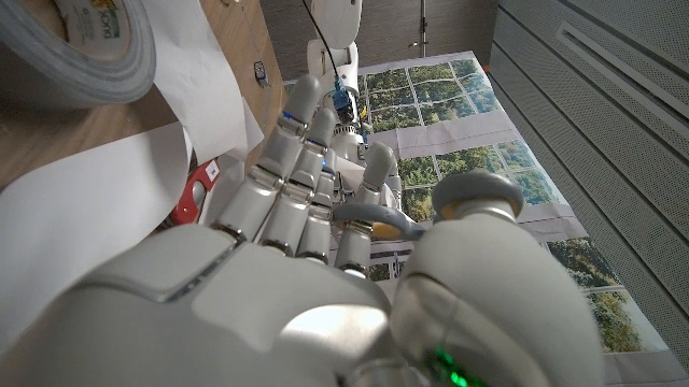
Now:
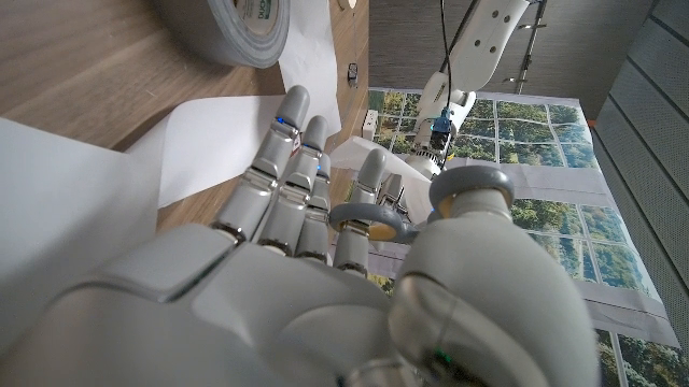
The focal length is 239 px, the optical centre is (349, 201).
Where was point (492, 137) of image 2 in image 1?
[412, 102]
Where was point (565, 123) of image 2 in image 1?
[467, 74]
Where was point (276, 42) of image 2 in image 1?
[141, 64]
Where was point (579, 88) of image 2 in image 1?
[470, 40]
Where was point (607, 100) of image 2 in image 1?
[493, 46]
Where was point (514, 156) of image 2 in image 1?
[434, 116]
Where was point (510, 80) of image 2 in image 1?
[414, 44]
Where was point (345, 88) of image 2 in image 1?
[256, 90]
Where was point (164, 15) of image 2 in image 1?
out of view
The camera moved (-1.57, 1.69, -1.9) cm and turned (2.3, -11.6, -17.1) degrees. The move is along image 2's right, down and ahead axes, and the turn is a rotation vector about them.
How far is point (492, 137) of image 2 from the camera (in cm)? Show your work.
Match in image 1: (412, 102)
Lens distortion: small, but non-square pixels can throw off triangulation
Depth ≈ 94.5 cm
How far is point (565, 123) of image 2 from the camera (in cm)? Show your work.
Match in image 1: (467, 74)
Lens distortion: small, but non-square pixels can throw off triangulation
Depth ≈ 94.1 cm
